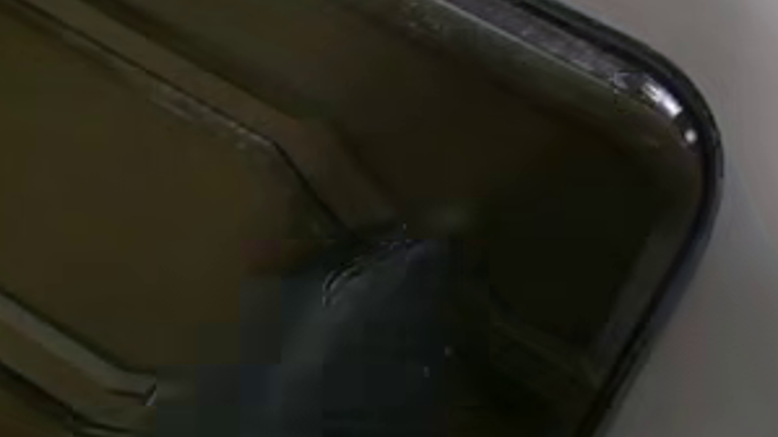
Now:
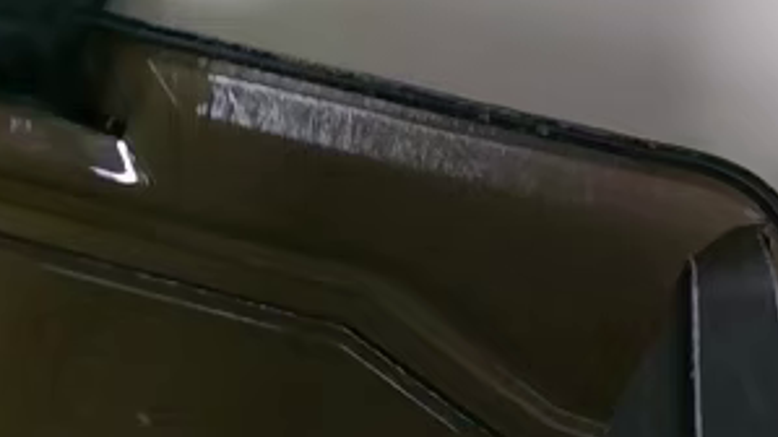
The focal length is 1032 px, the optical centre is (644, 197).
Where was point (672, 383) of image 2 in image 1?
on the gripper
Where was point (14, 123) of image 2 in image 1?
moved
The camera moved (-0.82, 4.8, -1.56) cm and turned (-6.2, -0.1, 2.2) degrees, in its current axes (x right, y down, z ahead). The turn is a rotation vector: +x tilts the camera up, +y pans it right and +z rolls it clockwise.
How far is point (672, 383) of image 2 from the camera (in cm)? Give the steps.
In image 1: it moves with the camera, so can't triangulate
Depth by eye ≈ 7.2 cm
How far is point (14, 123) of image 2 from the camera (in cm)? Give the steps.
In image 1: it moved, so can't triangulate
Depth by eye ≈ 10.9 cm
